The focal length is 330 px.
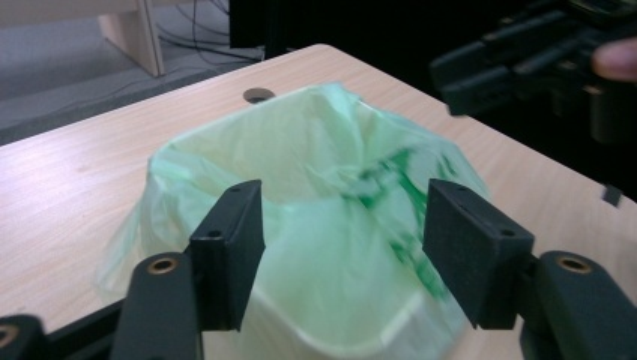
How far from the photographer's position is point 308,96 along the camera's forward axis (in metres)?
0.25

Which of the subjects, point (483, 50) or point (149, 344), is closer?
point (149, 344)

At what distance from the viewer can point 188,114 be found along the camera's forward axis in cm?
44.3

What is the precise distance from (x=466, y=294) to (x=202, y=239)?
64mm

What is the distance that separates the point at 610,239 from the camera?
399 millimetres

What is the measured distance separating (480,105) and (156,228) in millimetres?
215

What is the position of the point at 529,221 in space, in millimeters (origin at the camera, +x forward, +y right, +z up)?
(398, 261, -50)

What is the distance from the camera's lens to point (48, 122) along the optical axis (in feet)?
4.29

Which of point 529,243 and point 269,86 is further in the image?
point 269,86

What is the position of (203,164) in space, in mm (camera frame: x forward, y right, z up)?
(198, -69, 10)

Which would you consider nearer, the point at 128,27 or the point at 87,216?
the point at 87,216

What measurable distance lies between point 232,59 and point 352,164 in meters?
1.85

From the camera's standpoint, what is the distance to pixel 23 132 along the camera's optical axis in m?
1.25

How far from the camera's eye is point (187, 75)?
170.1 centimetres

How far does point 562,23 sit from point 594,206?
1.096ft

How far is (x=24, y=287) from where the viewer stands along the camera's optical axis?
10.13 inches

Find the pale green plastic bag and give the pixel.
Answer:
[316, 195]

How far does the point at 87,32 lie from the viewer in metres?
1.87
